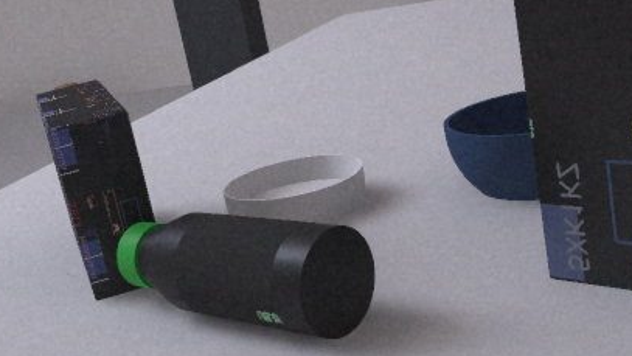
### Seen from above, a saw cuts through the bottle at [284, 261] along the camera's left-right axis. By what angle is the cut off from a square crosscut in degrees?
About 46°

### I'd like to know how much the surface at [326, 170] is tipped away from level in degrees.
About 86°

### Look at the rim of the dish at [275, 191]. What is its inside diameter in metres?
About 0.076 meters

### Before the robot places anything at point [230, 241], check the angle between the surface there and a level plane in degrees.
About 34°

